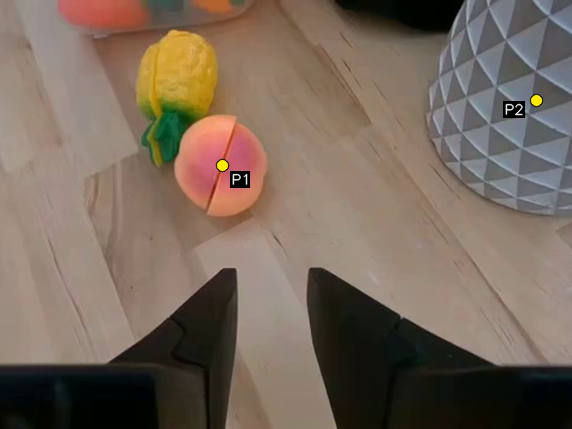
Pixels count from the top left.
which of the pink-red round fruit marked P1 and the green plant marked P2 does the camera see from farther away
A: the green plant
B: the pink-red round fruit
B
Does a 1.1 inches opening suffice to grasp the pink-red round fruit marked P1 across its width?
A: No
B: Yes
A
